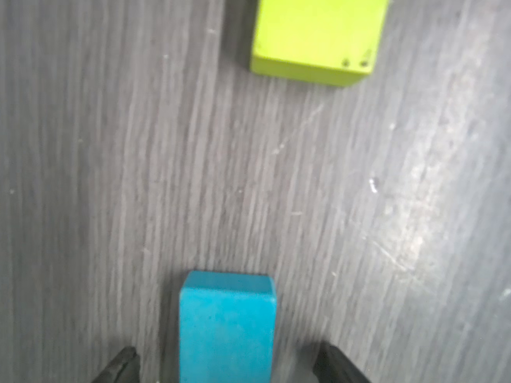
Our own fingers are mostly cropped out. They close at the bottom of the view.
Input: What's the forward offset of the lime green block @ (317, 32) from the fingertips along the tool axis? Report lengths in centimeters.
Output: 0.9 centimeters in the pointing direction.
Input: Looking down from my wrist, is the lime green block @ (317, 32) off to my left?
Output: no
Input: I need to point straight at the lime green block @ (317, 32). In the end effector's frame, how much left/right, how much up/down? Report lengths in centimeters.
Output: Move the gripper 2.1 centimeters right and 9.7 centimeters up.
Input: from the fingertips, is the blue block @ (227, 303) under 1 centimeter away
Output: no
